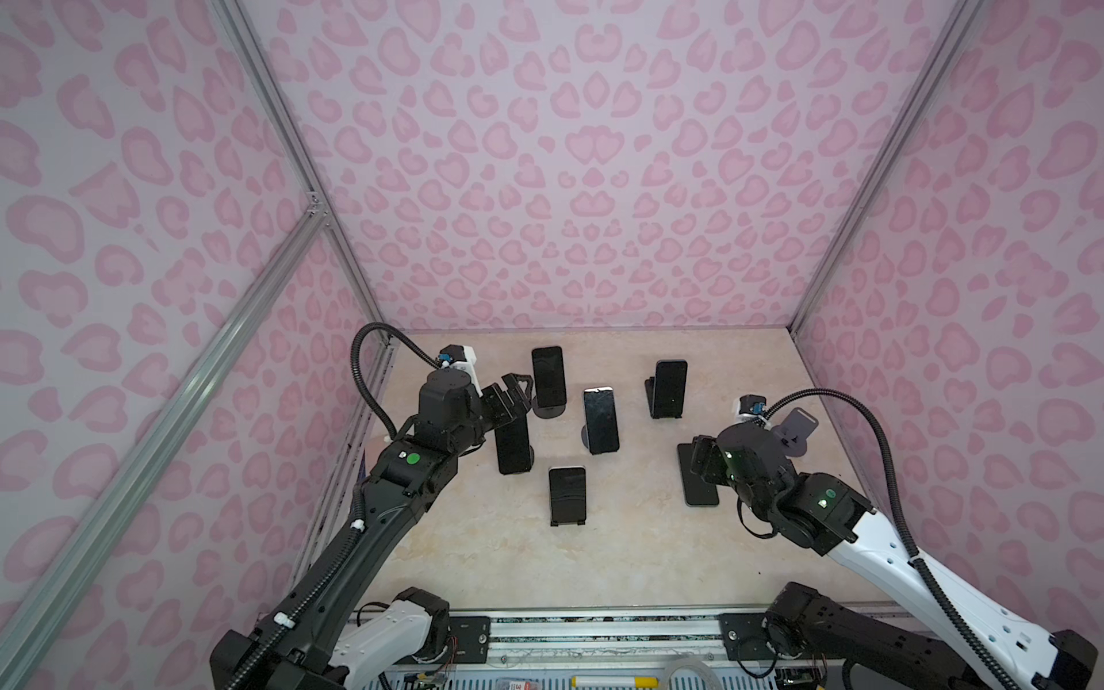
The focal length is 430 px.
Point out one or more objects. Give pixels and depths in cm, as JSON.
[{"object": "front centre black phone", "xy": [566, 505], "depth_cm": 83.9}, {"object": "centre silver-edged black phone", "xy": [602, 426], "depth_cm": 95.8}, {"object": "back centre black phone", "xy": [547, 360], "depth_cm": 97.0}, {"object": "left black phone", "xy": [512, 443], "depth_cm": 90.9}]
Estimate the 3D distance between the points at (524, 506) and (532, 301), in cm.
55.3
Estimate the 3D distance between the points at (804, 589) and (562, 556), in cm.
41.8
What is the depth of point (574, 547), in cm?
85.3
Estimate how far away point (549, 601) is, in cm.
79.4
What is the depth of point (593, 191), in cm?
95.9
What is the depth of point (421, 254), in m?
1.06
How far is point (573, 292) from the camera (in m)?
1.17
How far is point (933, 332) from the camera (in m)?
0.83
